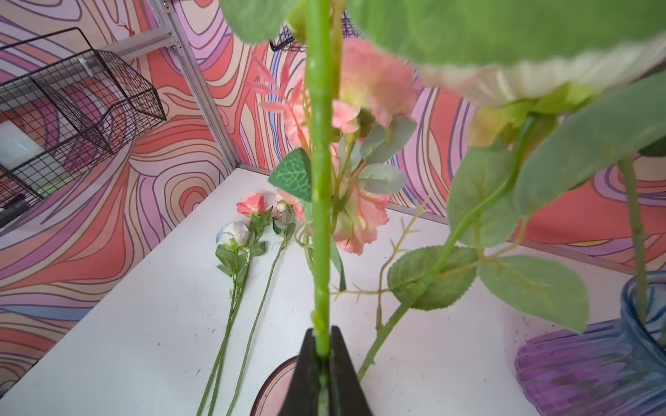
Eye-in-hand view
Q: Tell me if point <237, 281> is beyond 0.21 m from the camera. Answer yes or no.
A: yes
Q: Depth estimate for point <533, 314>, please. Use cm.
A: Depth: 11.9 cm.
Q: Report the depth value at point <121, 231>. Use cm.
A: Around 60.7 cm.
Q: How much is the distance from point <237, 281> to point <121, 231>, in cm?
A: approx 36.9 cm
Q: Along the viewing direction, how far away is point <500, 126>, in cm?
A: Looks like 9.4 cm.
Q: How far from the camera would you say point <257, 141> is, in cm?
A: Roughly 73.7 cm from the viewpoint.
